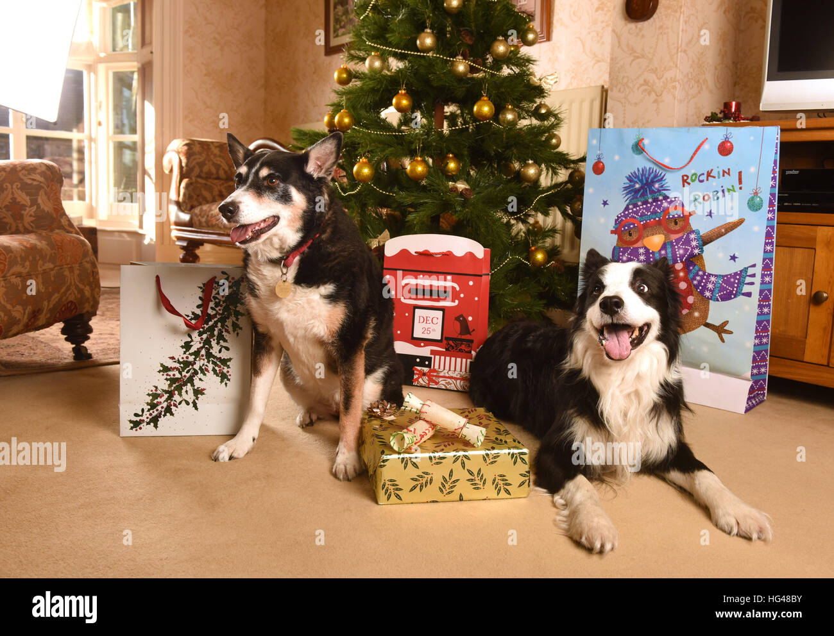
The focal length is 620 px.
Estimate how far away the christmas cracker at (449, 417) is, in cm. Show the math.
Edge pixels: (404, 399), (484, 439)
Real span ≈ 25.2 cm
Span in the image = sqrt((484 - 404)^2 + (439 - 399)^2) = 89 px
Distance = focal length * real span / span in the image = 620 * 25.2 / 89 = 175.6 cm
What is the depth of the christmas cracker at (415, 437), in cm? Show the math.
Edge pixels: (391, 447), (433, 424)
Real span ≈ 12.9 cm
Span in the image = sqrt((433 - 391)^2 + (447 - 424)^2) = 48 px
Distance = focal length * real span / span in the image = 620 * 12.9 / 48 = 166.6 cm
